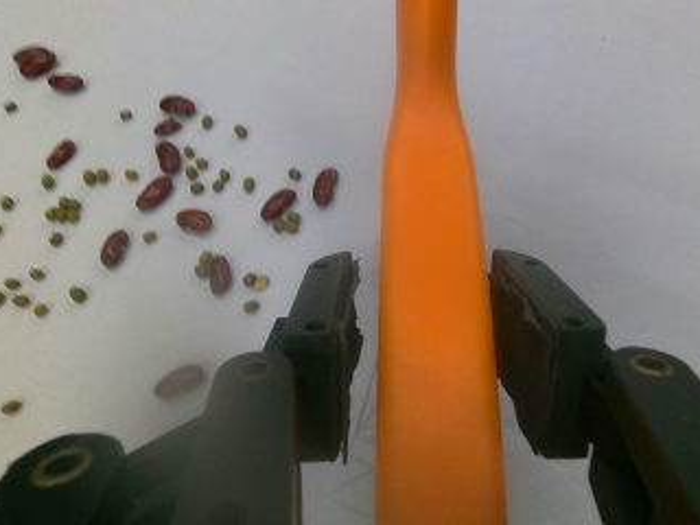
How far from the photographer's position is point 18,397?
16.3 cm

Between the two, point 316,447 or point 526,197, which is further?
point 526,197

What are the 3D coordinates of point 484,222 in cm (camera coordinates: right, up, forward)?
(5.1, 1.5, 17.7)

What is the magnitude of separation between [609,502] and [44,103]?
260mm

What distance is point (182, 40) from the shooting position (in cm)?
23.5

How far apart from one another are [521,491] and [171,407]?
0.366 ft

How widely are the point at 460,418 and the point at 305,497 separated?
0.087 meters

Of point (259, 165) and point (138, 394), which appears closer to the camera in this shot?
point (138, 394)

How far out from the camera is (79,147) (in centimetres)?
21.1

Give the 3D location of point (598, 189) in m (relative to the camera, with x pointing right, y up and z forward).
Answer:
(0.097, 0.029, 0.178)

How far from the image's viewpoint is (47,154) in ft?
0.691

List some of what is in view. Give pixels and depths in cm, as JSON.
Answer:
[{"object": "brush", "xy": [432, 272], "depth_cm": 8.0}]

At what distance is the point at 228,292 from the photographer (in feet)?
0.567

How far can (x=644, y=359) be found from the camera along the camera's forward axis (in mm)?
67

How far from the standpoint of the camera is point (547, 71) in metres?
0.207

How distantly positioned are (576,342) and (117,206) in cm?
18.1

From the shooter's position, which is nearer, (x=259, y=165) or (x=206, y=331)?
(x=206, y=331)

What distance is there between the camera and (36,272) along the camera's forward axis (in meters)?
0.182
